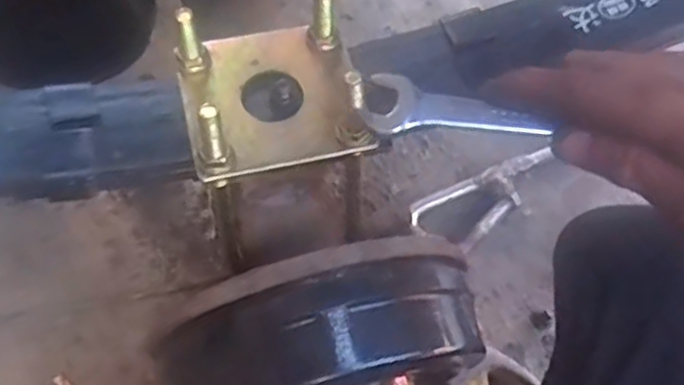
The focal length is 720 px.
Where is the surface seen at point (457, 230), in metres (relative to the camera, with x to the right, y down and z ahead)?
(0.112, 0.036, 0.725)

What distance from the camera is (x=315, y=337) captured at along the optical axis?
0.32 metres

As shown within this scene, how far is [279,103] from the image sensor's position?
1.108 ft

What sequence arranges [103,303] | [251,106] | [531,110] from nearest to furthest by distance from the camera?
[531,110], [251,106], [103,303]

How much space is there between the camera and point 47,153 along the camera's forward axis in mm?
308

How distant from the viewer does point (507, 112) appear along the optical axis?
31.2 cm

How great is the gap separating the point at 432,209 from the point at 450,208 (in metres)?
0.02

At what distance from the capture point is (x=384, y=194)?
2.318 feet

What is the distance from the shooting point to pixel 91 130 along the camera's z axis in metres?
0.32

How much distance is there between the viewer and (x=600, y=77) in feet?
0.96

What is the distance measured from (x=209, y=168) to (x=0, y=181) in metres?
0.09

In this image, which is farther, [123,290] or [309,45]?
[123,290]

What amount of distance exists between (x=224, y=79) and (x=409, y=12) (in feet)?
1.64

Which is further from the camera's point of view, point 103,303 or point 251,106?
point 103,303

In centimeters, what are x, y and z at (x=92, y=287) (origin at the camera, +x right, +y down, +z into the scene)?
(-22.8, 8.5, 65.1)

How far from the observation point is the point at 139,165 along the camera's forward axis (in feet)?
1.06

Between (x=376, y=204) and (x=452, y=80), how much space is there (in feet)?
1.18

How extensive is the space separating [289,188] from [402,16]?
0.45 metres

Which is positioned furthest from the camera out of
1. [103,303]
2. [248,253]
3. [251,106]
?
[103,303]

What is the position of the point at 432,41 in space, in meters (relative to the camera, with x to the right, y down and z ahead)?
(0.045, -0.077, 0.363)

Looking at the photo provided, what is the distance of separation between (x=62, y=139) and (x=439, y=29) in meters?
0.19

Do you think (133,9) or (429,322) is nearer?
(429,322)

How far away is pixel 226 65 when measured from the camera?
0.35m
